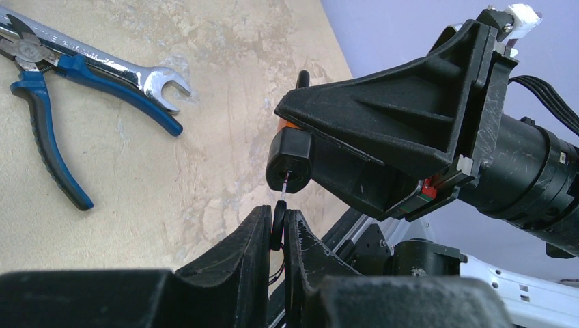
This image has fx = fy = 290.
how far away is the spot at pixel (45, 195) from the camera in this shot
Measure in centimetres. Just the number.
=> 22.2
camera-to-spot at pixel (387, 62) minus camera-to-spot at pixel (173, 211)? Measure in centimetres. Just the number.
=> 29.0
Work out how far the spot at pixel (318, 91) is from the camera's viewpoint. Measure in centimetres. Just the number.
=> 14.8
I need to know: is the spot at pixel (270, 221) nearer the camera than the spot at pixel (80, 30) is? (yes/no)
=> yes
I want to know how far the spot at pixel (45, 195) is from the spot at pixel (80, 30). Measure in centimetres. Just the number.
=> 14.9
Range to the spot at pixel (283, 54)? Measure in centimetres. Just the number.
=> 44.8
What distance is there between the spot at pixel (270, 221) and the spot at pixel (173, 211)? Measure in centimetres. Just the number.
=> 18.6
